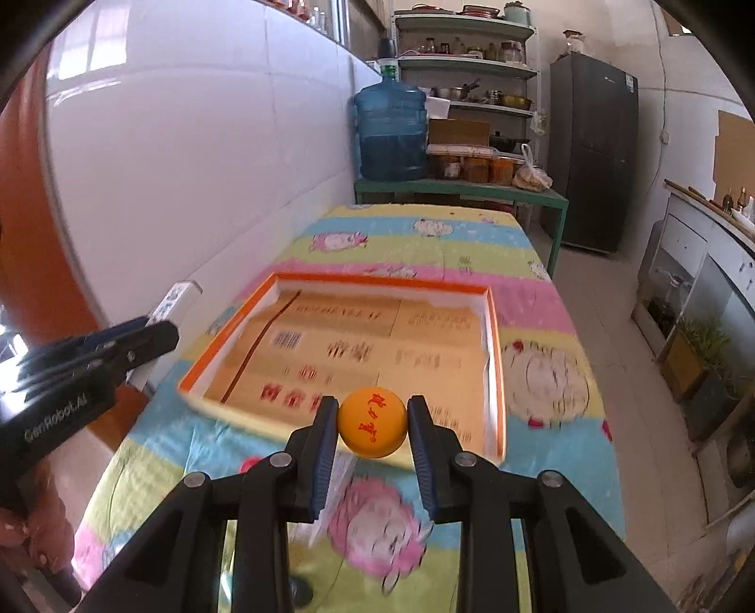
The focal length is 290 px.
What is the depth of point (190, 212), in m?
0.32
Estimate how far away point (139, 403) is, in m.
0.26
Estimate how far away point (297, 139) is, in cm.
55.2
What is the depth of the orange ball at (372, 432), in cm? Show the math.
Real span ≈ 3.1 cm
Opposite edges: (372, 386), (372, 459)
Span in pixels = 459 − 386 = 73 px
Distance from the camera = focal length × real span ÷ span in pixels = 290 × 3.1 ÷ 73 = 12.3 cm
